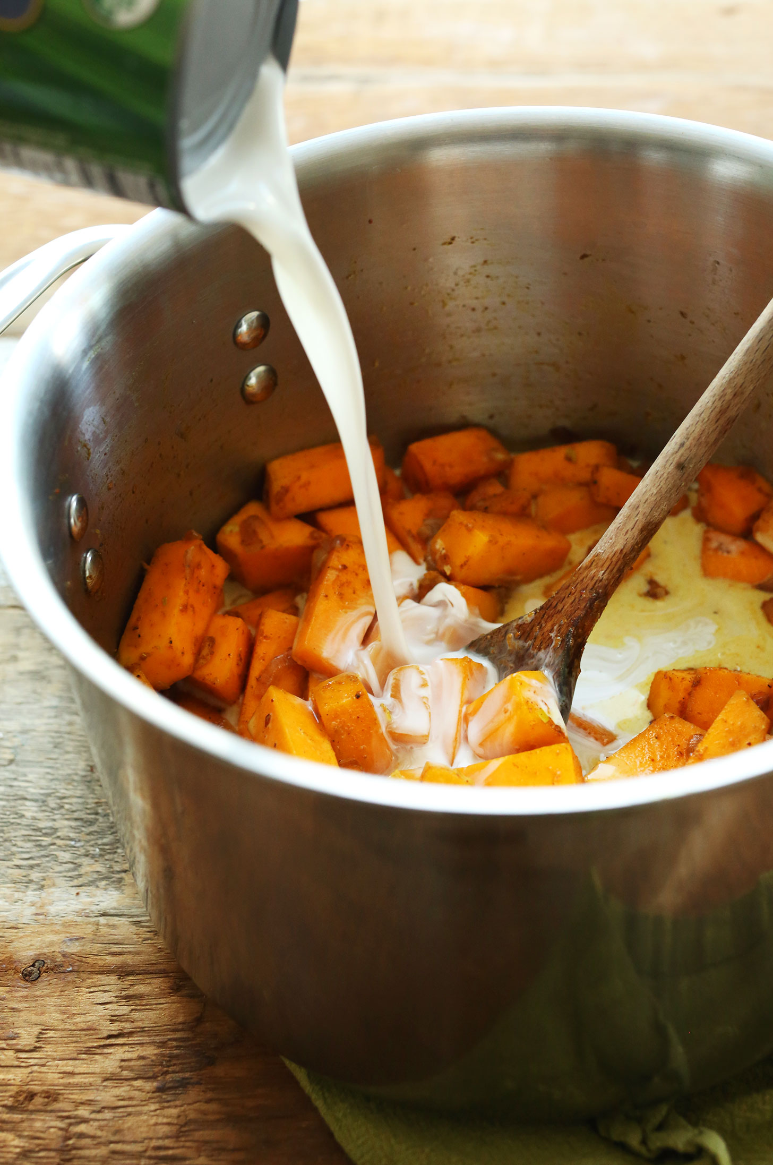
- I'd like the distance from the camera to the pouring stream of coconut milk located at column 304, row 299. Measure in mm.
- 424 millimetres.
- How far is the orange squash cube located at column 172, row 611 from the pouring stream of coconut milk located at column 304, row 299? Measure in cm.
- 9.7 centimetres.
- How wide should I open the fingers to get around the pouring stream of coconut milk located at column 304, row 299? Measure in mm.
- 12 millimetres.
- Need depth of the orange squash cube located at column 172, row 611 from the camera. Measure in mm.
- 472 millimetres.
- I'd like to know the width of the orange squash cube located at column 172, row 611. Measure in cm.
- 2.0 centimetres.
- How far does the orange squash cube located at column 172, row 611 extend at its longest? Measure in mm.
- 40 millimetres.
